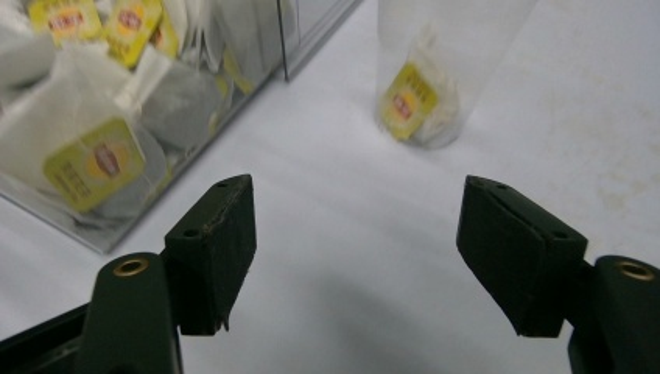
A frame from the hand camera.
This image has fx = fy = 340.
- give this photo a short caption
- gripper near a cup and tea bags
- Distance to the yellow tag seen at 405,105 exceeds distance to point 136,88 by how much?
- Approximately 0.03 metres.
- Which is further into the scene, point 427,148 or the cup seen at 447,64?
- That's point 427,148.
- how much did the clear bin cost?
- can't tell the price from a photo.
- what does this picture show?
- a black two-jaw gripper is open over a white surface, with a clear bin of yellow-tagged tea bags on the left and a see-through cup holding a tea bag further back.
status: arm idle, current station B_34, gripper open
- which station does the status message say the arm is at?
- station B_34
